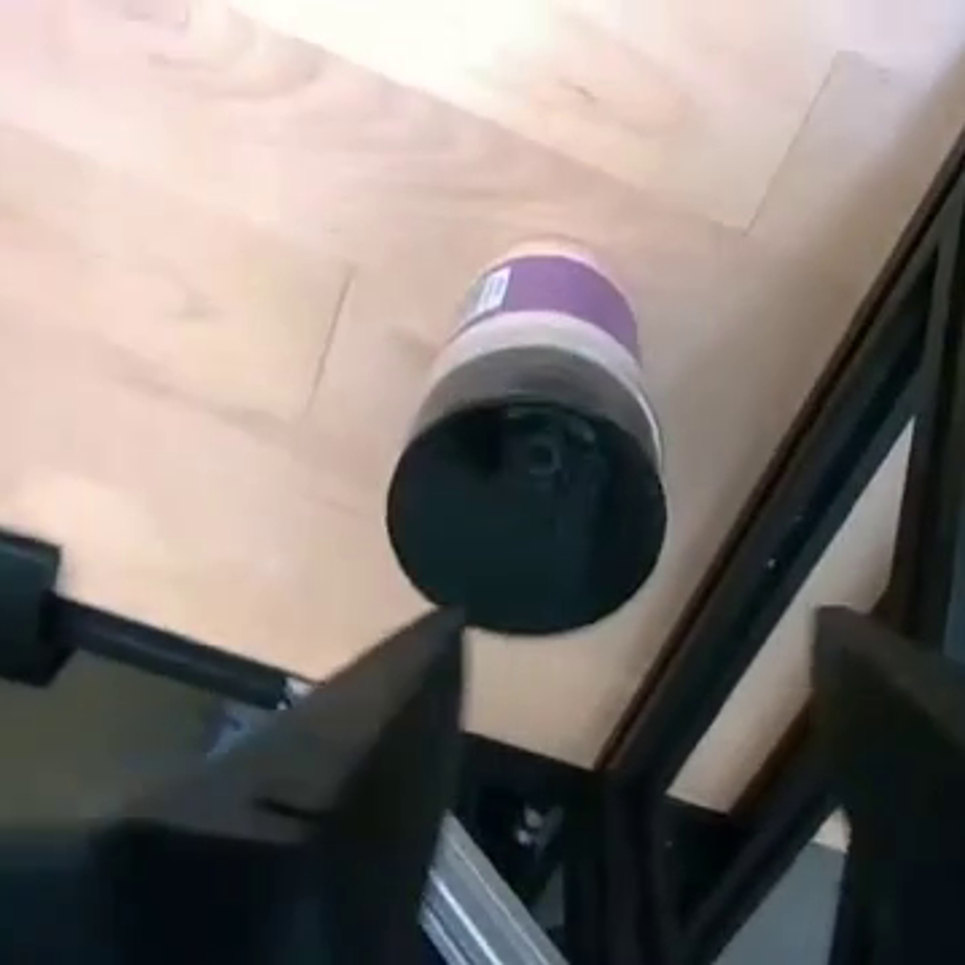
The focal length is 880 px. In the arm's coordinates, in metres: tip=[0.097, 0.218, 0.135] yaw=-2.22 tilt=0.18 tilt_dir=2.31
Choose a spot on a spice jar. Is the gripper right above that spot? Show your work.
Spice jar: pixel (528, 471)
Going straight down, the gripper lands at: (633, 500)
Gap right in the image ≈ -0.016 m
Gap up in the image ≈ 0.005 m
Image right, in the arm's axes = (cos(yaw), sin(yaw)) = (cos(-2.22), sin(-2.22)) = (-0.605, -0.797)
Image up, in the arm's axes = (-sin(yaw), cos(yaw)) = (0.797, -0.605)
Move = gap right × image right + gap up × image up = -0.016 × (-0.605, -0.797) + 0.005 × (0.797, -0.605) = (0.014, 0.010) m
New position = tip + move = (0.097, 0.218) + (0.014, 0.010) = (0.111, 0.228) m
Distance to move = √(0.014² + 0.010²) = 0.017 m
Lined up (within 0.02 m)? 0.017 < 0.02, so yes
